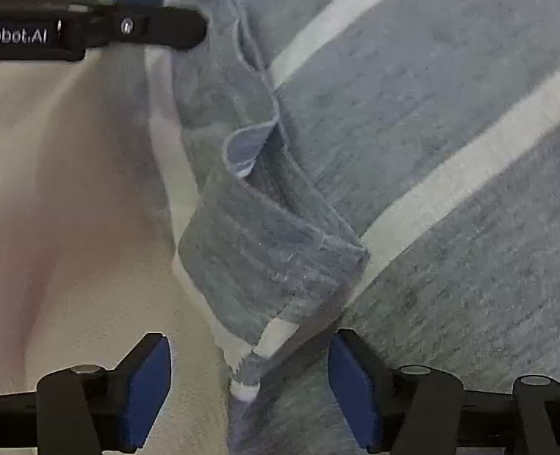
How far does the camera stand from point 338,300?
148 millimetres

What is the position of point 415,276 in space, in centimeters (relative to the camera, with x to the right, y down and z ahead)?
(3.4, 1.2, 13.5)

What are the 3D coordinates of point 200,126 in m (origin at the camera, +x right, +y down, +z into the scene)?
(-0.029, -0.037, 0.199)

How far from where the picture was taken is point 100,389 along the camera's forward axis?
0.093 meters

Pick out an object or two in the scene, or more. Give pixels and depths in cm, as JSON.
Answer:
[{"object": "cream bedsheet", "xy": [15, 253], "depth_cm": 26.2}]

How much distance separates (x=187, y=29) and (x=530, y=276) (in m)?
0.154

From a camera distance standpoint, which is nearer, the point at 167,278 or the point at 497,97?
the point at 497,97

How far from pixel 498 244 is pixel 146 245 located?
0.410 ft

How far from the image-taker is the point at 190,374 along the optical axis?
0.171 m

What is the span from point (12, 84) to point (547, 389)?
354 millimetres

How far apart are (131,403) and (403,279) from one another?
7.4cm

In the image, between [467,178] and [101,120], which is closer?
[467,178]

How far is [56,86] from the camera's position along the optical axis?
28.7 centimetres

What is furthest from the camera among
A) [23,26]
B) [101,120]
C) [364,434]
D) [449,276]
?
[101,120]

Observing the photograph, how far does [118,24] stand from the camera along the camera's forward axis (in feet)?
0.596

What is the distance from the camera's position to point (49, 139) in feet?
0.891

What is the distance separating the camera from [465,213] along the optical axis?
0.133 metres

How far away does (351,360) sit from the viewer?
113mm
